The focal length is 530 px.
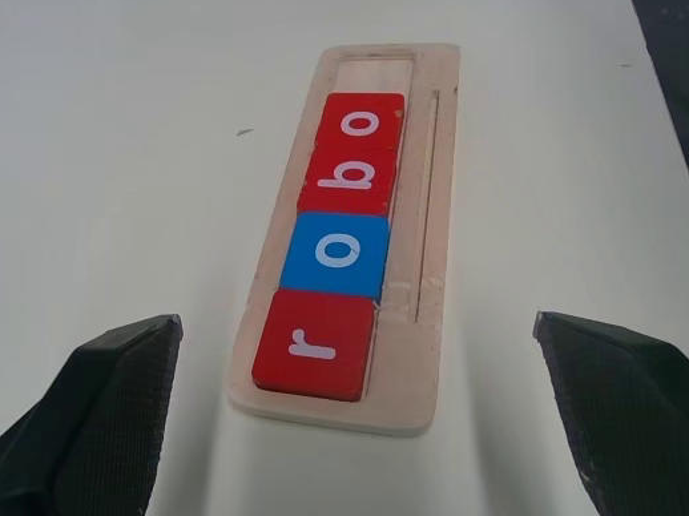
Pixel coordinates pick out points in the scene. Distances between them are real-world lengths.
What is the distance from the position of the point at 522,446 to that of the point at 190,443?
82mm

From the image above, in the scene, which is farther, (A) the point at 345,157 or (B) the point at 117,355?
(A) the point at 345,157

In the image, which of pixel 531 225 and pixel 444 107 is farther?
pixel 444 107

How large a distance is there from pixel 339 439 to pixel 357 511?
0.02 metres

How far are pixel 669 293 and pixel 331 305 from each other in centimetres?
9.3

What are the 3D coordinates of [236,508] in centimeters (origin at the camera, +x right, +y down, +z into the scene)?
(-2.6, 6.0, 12.0)

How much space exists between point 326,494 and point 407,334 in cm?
4.4

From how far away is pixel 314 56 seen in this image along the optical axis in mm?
229

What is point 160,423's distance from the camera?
9.1cm

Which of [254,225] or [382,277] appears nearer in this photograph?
[382,277]

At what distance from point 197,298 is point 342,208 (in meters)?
0.05

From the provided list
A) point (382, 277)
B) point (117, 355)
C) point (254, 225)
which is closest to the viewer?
point (117, 355)

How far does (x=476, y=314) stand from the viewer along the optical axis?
146mm

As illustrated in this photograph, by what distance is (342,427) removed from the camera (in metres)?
0.13

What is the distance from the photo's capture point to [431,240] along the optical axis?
0.512 feet

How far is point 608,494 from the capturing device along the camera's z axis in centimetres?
8.0

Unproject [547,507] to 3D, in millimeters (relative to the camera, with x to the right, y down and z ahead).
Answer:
(45, 56, 116)

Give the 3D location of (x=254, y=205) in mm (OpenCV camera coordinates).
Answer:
(-31, -18, 179)

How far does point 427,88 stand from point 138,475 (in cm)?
16.6

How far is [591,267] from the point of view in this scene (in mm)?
153

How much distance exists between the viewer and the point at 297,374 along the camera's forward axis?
130mm

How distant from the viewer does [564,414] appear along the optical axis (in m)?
0.09

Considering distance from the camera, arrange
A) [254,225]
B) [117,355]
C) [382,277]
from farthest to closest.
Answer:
[254,225] → [382,277] → [117,355]
